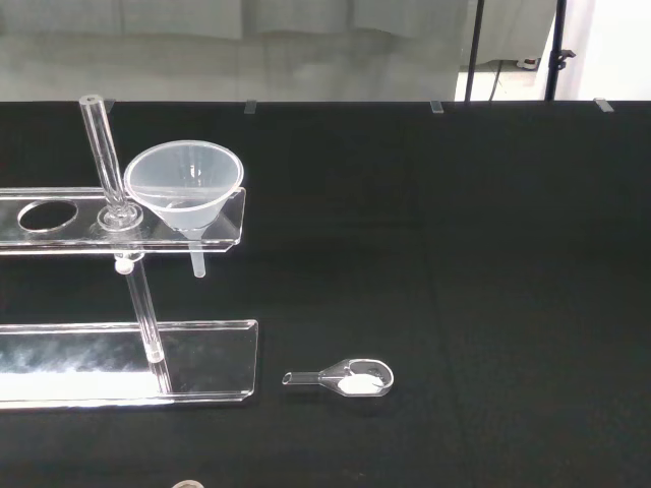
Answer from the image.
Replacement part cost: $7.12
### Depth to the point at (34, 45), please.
About 137.8 cm

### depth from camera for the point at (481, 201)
About 84.1 cm

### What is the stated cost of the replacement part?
$7.12

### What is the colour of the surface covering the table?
The surface covering the table is black.

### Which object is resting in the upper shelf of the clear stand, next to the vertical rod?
A translucent funnel

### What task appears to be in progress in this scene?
Arranging laboratory equipment

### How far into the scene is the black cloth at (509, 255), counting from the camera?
About 75.7 cm

